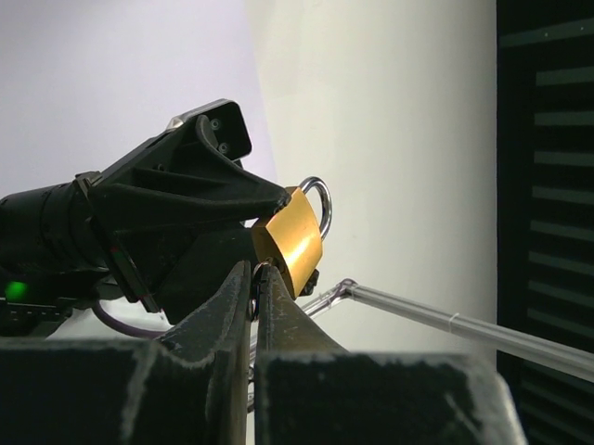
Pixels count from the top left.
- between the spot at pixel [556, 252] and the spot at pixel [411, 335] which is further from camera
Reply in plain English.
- Of the two, the spot at pixel [556, 252] and the spot at pixel [411, 335], the farther is the spot at pixel [556, 252].
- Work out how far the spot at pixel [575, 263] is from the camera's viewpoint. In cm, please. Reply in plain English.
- The spot at pixel [575, 263] appears at a camera distance of 167 cm.
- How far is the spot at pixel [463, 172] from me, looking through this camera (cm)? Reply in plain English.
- From the lens, the spot at pixel [463, 172] is about 152 cm away.
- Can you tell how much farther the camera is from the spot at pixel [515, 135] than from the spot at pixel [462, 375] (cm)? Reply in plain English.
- Relative to the spot at pixel [462, 375], the spot at pixel [515, 135] is further back by 162 cm.
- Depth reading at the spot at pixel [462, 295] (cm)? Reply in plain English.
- From the lens, the spot at pixel [462, 295] is about 166 cm away.
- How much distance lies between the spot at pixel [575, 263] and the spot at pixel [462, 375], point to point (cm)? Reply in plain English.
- The segment joining the spot at pixel [575, 263] and the spot at pixel [462, 375] has a length of 198 cm.
